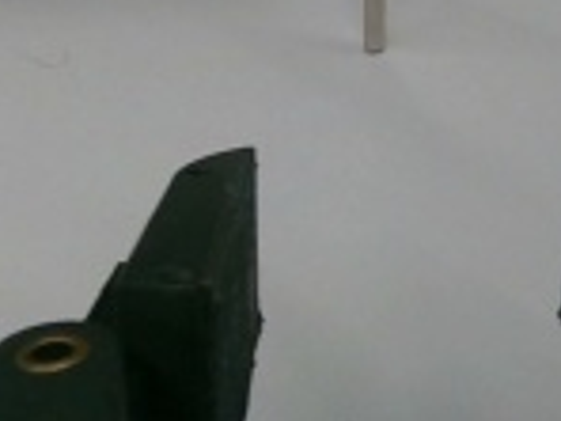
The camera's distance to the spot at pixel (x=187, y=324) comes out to 7 centimetres.
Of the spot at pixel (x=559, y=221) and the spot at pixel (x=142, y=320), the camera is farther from the spot at pixel (x=559, y=221).
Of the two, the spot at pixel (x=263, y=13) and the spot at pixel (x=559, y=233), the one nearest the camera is the spot at pixel (x=559, y=233).
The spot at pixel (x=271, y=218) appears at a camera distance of 20 centimetres.
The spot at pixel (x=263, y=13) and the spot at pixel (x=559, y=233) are 11 centimetres apart.
